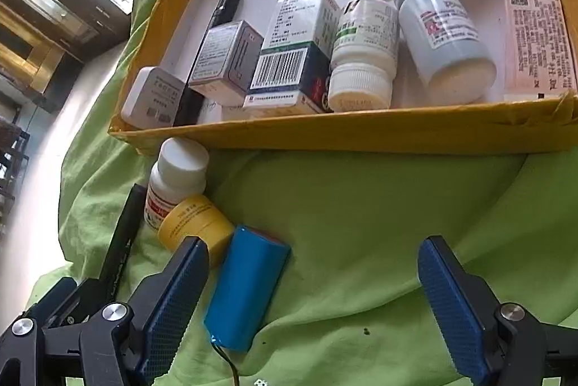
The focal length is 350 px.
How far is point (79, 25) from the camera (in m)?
1.764
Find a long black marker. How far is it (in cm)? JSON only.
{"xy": [122, 240], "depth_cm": 22.4}
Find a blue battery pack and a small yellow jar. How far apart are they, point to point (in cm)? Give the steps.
Blue battery pack: pixel (246, 288), depth: about 16.3 cm
Small yellow jar: pixel (195, 223), depth: about 17.6 cm
Gap in the image plane: about 4.2 cm
Depth gap = 17.6 - 16.3 = 1.3 cm
Distance = sqrt(gap in the image plane^2 + depth gap^2) = sqrt(4.2^2 + 1.3^2) = 4.4 cm
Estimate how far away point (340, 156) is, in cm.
17.3
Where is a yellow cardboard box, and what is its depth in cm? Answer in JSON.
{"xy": [364, 130], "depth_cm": 13.9}
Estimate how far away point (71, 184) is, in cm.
28.4
